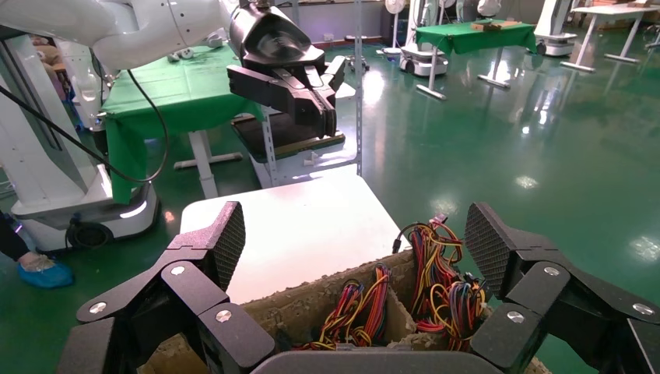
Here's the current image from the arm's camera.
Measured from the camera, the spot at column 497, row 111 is 10.6 feet away.
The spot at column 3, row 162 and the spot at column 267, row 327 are 5.9 feet apart.
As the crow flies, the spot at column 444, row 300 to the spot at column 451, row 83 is 13.2 feet.
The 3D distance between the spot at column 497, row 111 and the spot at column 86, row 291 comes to 11.3 feet.
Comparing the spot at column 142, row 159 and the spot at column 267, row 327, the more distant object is the spot at column 142, row 159.
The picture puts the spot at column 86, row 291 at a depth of 5.4 feet.
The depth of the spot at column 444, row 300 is 1.4 feet.
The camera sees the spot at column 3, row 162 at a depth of 5.0 feet.
